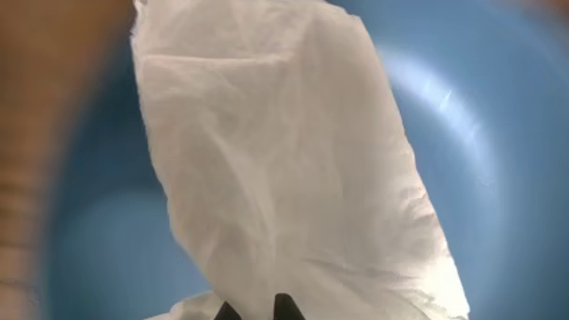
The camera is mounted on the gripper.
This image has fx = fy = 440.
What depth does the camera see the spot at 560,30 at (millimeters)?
215 mm
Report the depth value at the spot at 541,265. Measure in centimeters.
17.6 cm
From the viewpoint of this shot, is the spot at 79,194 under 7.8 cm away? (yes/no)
no
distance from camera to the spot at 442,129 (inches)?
7.5 in
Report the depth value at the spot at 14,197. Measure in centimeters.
16.4 cm
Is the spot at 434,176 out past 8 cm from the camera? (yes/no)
yes
